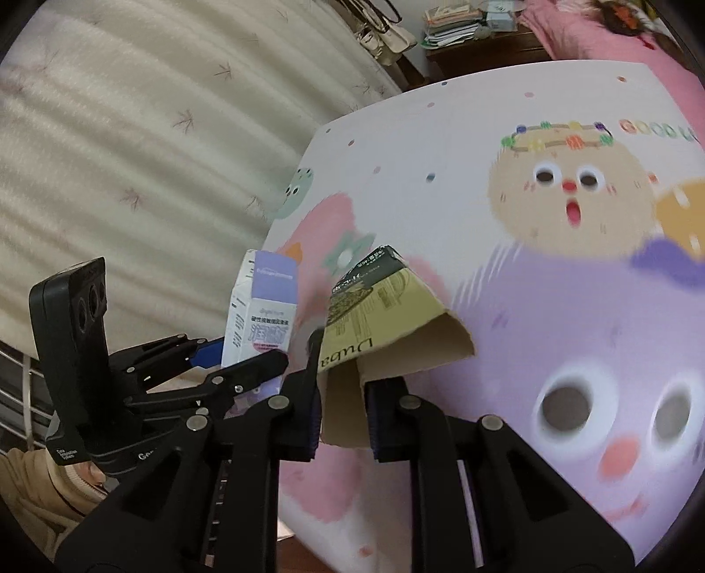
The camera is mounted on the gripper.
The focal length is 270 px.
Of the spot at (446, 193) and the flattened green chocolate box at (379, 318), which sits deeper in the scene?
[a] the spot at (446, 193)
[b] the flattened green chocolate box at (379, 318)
[a] the spot at (446, 193)
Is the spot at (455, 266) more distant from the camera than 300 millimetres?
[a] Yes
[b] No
[b] No
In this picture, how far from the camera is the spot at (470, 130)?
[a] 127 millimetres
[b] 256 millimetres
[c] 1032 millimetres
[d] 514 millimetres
[b] 256 millimetres
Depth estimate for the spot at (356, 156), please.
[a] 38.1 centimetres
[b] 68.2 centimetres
[a] 38.1 centimetres
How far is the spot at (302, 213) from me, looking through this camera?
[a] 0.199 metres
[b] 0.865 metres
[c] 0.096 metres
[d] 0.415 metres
[d] 0.415 metres
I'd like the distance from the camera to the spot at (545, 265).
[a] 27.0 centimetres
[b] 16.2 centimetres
[b] 16.2 centimetres
